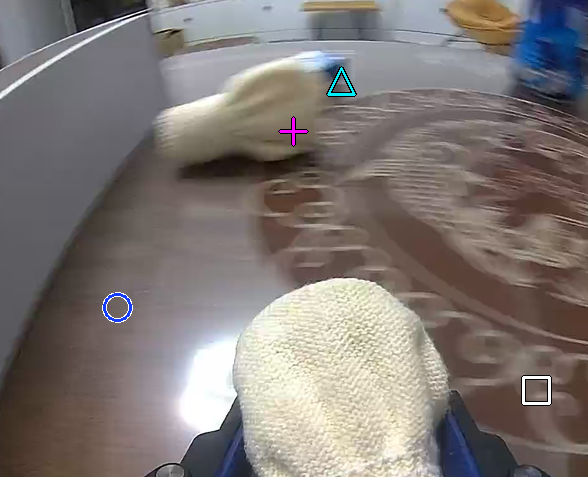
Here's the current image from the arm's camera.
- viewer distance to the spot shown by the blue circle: 17.4 cm
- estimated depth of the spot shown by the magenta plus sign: 24.0 cm
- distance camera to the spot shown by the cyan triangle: 36.3 cm
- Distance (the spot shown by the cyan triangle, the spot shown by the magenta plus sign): 16.0 cm
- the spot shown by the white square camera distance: 11.8 cm
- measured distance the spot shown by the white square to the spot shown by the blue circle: 19.1 cm
